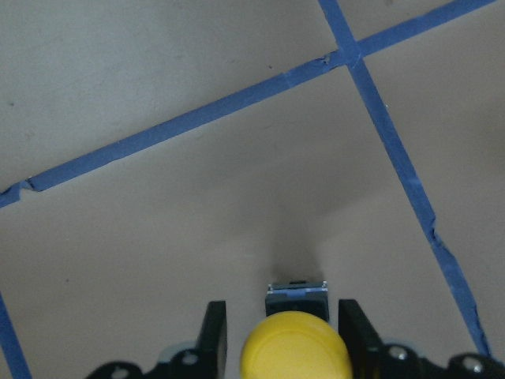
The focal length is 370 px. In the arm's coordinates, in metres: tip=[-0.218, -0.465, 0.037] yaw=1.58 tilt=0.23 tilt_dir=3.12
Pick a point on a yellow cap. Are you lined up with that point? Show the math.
Yellow cap: pixel (296, 349)
Spot straight below the gripper: (281, 322)
Offset right in the image ≈ 0.003 m
Offset up in the image ≈ -0.002 m
Image right, in the arm's axes = (cos(yaw), sin(yaw)) = (cos(1.58), sin(1.58)) = (-0.009, 1.000)
Image up, in the arm's axes = (-sin(yaw), cos(yaw)) = (-1.000, -0.009)
Move = offset right · image right + offset up · image up = 0.003 · (-0.009, 1.000) + (-0.002) · (-1.000, -0.009) = (0.002, 0.003) m
Goal = tip + move = (-0.218, -0.465) + (0.002, 0.003) = (-0.216, -0.462) m
Length of the move = √(0.002² + 0.003²) = 0.004 m
Lined up (within 0.02 m)? 0.004 < 0.02, so yes
